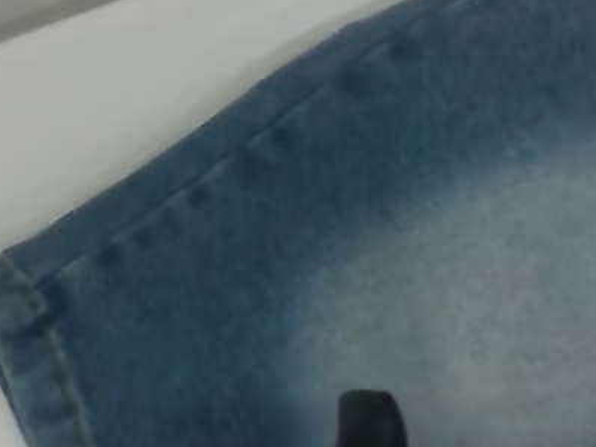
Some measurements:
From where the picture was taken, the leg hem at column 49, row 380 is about 11.6 inches away.
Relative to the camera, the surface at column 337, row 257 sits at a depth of 12.1 inches.
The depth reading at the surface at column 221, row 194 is 12.5 inches.
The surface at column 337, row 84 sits 13.0 inches from the camera.
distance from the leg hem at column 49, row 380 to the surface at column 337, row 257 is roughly 4.1 inches
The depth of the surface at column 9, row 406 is 11.5 inches.
